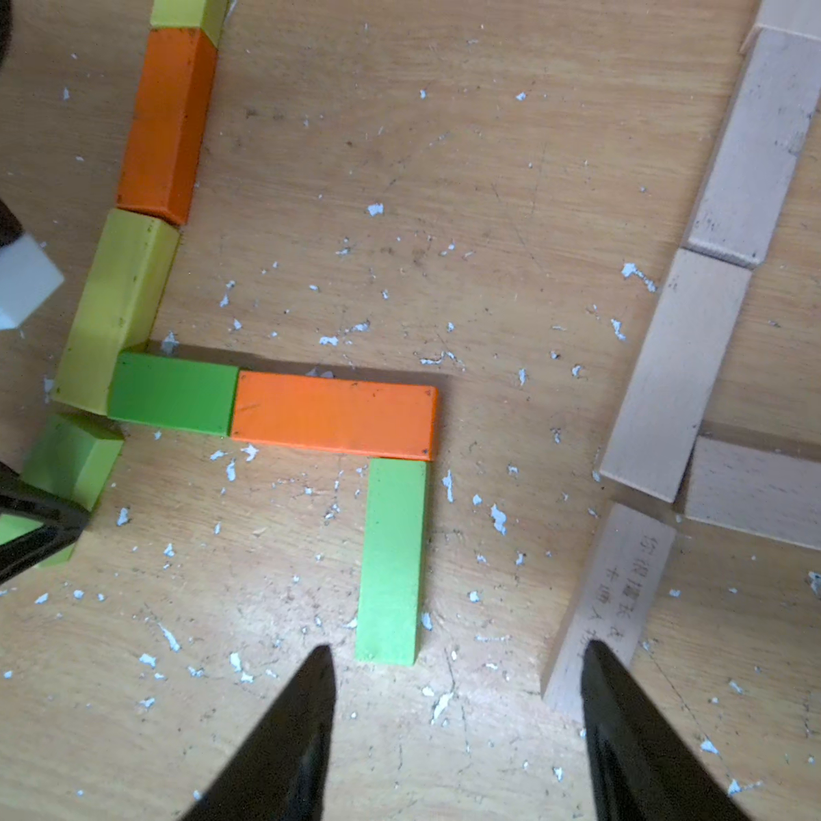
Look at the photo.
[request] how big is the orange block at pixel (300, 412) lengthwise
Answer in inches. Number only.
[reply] 3.5
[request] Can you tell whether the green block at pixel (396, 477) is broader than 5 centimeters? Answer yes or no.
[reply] No.
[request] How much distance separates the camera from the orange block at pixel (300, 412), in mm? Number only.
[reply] 197
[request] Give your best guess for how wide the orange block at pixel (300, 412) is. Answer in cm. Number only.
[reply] 2.8
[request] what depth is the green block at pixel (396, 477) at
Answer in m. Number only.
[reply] 0.190
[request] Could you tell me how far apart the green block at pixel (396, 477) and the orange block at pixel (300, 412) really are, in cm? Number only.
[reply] 4.9
